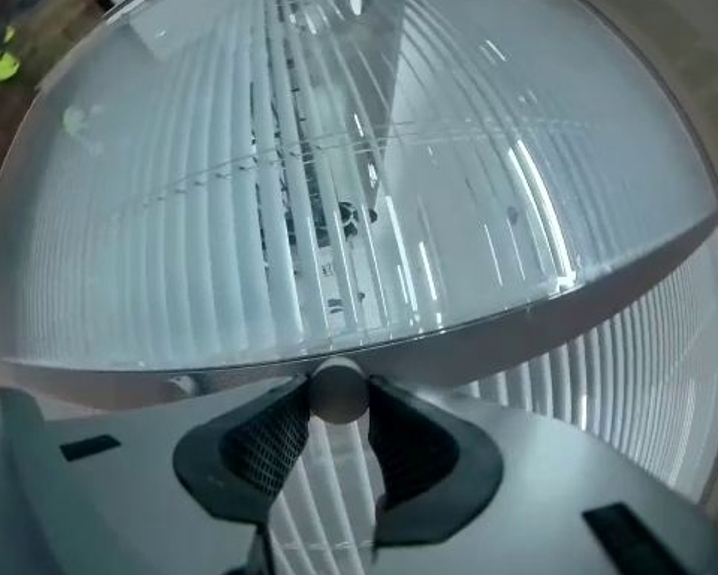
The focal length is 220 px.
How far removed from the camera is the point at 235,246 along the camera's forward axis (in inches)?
5.00

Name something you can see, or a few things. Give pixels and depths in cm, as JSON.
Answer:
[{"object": "small round knob", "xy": [337, 390], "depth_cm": 10.8}]

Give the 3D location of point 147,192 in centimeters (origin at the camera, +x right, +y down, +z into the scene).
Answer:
(-17.5, -7.5, 13.0)

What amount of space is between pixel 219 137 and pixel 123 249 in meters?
0.12

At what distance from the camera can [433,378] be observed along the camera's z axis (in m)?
0.11

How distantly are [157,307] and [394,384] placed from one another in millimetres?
156

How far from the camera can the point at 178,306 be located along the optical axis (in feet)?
0.40

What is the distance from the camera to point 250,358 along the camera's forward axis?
121 millimetres

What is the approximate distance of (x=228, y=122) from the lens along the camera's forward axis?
0.14m

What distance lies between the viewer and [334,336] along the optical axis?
0.410 feet

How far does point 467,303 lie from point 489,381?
45mm

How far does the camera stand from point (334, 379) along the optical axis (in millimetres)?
108

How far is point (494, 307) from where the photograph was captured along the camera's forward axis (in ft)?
0.42

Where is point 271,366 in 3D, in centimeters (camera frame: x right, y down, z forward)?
(-4.5, 4.2, 11.2)

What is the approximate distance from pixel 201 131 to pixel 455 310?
0.782 feet
